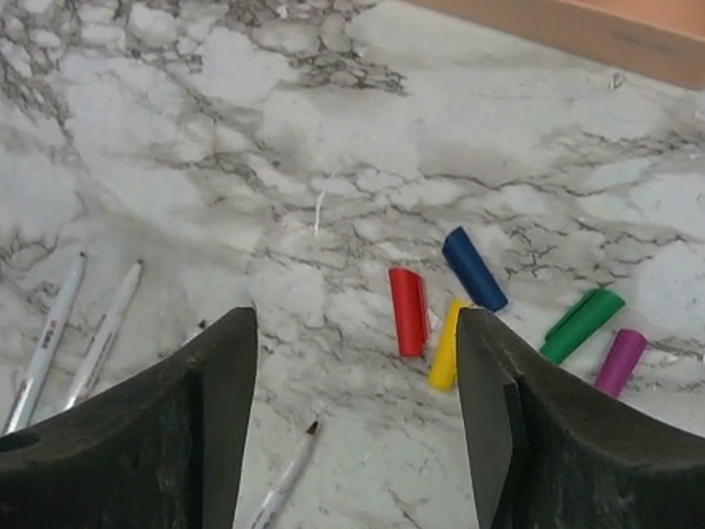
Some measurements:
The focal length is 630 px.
lens-to-surface at (506, 105) distance	30.6 cm.
lens-to-surface at (143, 222) distance	35.2 cm.
measured depth of the surface at (392, 507)	28.8 cm.
less depth (the surface at (222, 79) vs the surface at (453, 180))	The surface at (453, 180).
